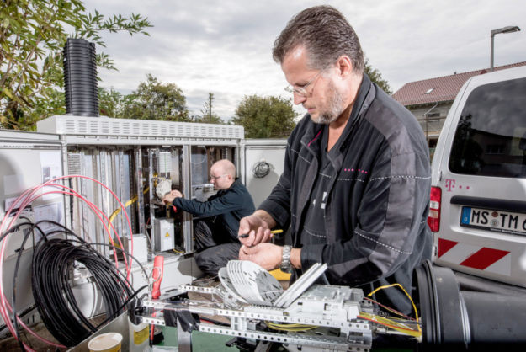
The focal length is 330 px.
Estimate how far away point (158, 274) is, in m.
1.373
